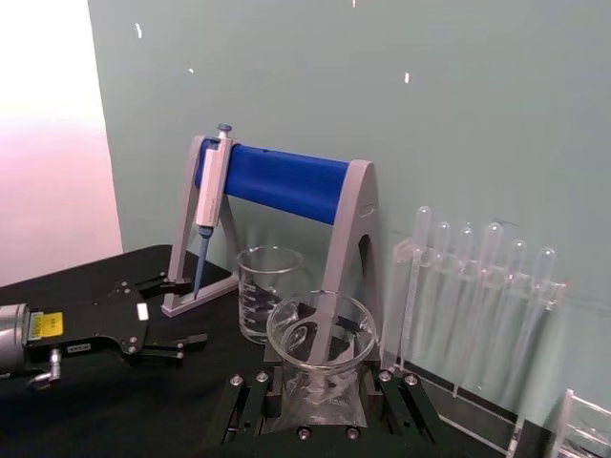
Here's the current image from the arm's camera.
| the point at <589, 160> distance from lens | 13 inches |
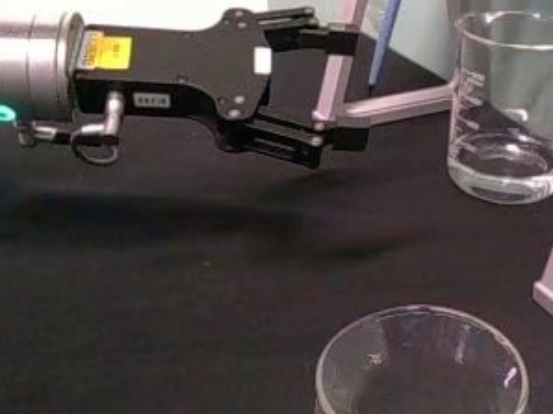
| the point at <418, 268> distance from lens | 17 inches |
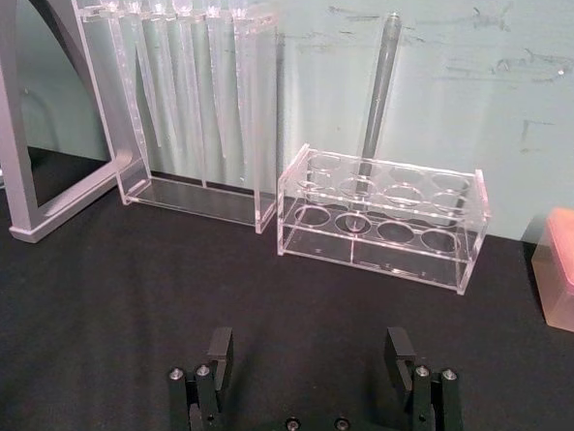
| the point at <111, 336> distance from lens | 10 inches |
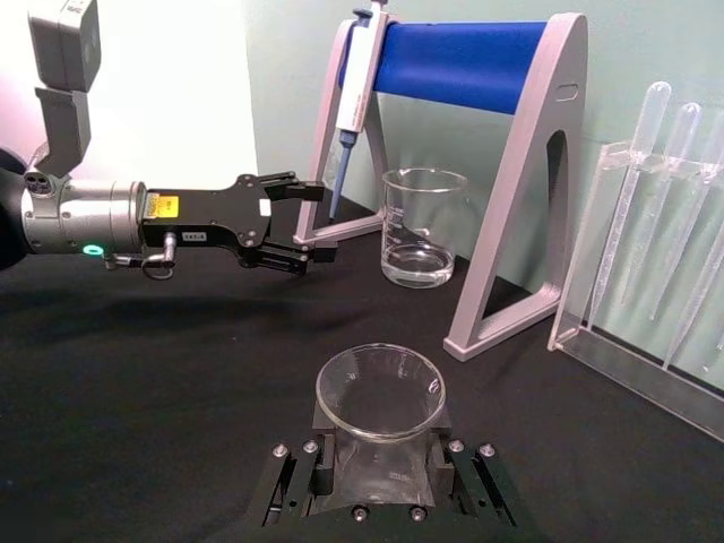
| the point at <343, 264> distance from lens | 22 inches |
